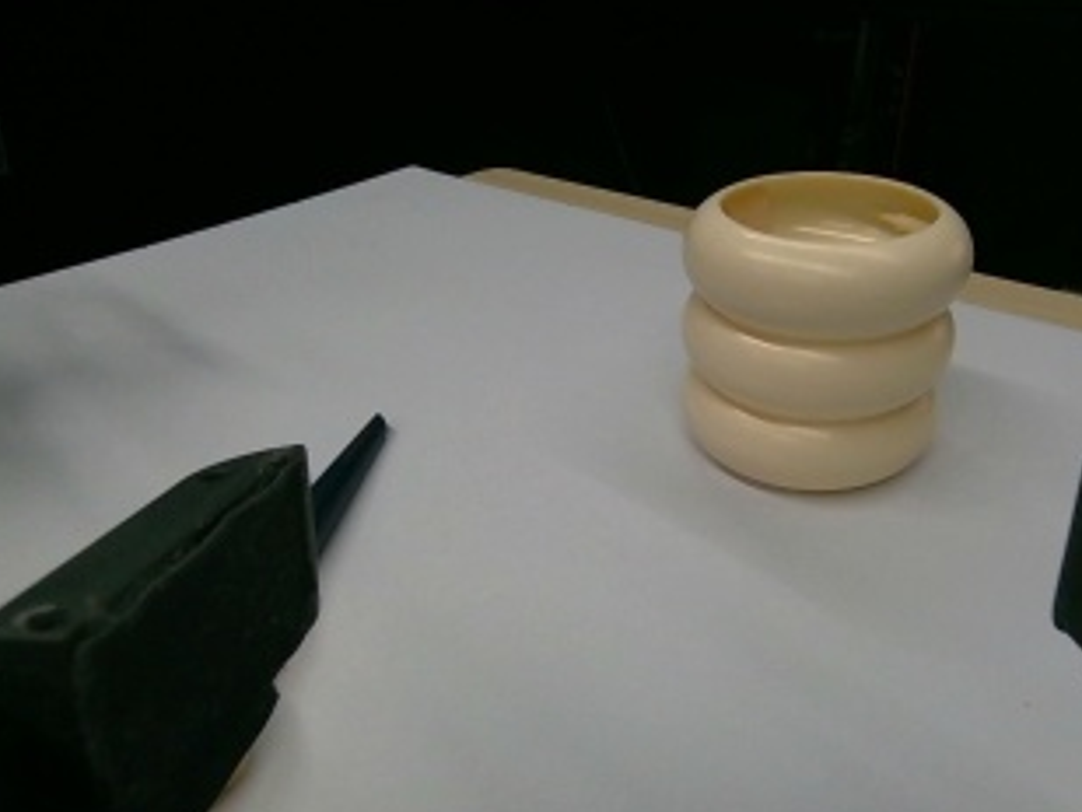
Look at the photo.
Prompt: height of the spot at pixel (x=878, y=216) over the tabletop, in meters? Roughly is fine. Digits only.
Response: 0.08

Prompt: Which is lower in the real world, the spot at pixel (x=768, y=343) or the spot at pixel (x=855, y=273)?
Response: spot at pixel (x=768, y=343)

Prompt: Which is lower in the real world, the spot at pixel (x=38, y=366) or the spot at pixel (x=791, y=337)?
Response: spot at pixel (x=38, y=366)

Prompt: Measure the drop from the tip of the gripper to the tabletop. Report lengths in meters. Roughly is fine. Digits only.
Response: 0.12

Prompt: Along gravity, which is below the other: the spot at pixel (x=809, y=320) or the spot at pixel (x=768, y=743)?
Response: spot at pixel (x=768, y=743)

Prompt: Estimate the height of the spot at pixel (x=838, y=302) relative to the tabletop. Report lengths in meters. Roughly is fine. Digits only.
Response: 0.08

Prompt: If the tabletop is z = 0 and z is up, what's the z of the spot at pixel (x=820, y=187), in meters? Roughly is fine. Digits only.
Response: 0.09

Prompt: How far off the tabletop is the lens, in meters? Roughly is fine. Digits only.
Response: 0.19

